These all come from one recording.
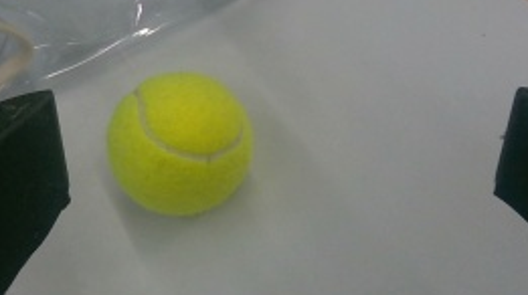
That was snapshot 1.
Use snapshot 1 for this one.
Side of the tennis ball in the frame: left.
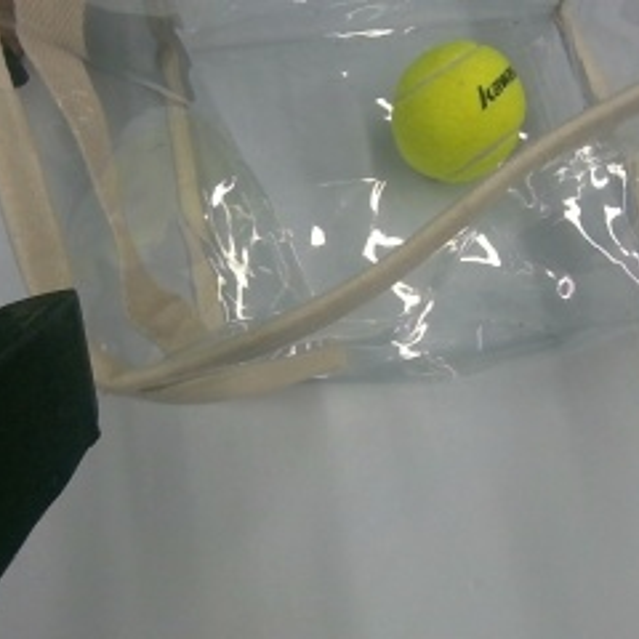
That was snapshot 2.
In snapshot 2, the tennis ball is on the right.
